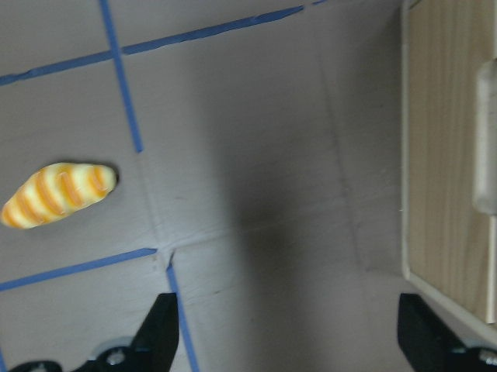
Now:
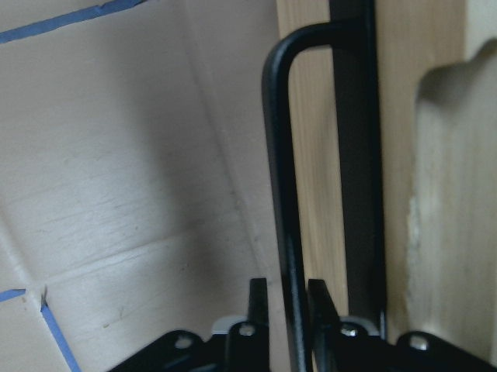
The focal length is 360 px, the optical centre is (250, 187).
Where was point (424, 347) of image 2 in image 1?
on the gripper
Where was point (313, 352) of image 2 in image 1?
on the gripper
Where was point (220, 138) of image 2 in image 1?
[335, 130]
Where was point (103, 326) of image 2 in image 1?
[214, 292]
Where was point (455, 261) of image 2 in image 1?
out of view
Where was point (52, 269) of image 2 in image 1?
[181, 233]
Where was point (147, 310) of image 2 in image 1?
[255, 282]
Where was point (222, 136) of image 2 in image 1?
[338, 128]
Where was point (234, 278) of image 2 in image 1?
[336, 262]
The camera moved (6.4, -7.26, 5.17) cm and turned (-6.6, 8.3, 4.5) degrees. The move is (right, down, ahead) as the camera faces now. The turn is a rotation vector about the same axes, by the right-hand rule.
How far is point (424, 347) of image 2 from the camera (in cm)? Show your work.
Same point in image 1: it moves with the camera, so can't triangulate
Estimated depth: about 10.2 cm
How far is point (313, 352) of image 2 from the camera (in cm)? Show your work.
Same point in image 1: it moves with the camera, so can't triangulate
Estimated depth: about 13.6 cm
